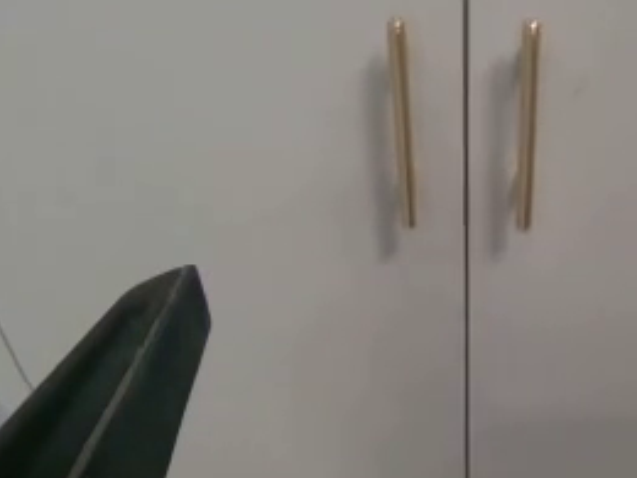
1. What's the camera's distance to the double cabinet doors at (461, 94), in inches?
Depth: 20.3 in.
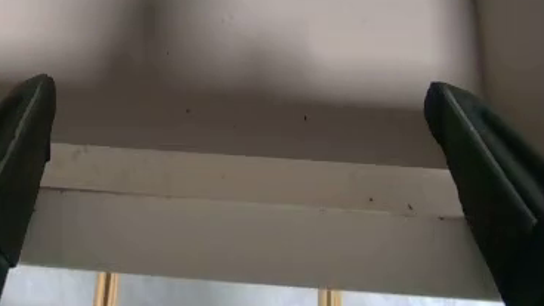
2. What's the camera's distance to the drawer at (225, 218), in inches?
Depth: 5.1 in.
